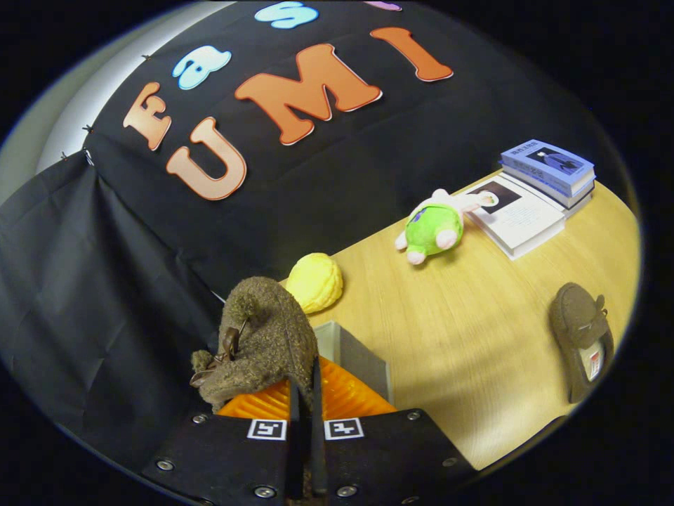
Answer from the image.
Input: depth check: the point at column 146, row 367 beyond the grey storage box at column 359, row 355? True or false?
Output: True
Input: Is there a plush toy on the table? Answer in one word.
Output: Yes
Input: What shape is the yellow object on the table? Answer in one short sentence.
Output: It is rounded with a bumpy surface.
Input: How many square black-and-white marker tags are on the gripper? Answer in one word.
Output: Two
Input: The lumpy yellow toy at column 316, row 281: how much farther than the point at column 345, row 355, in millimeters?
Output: 289
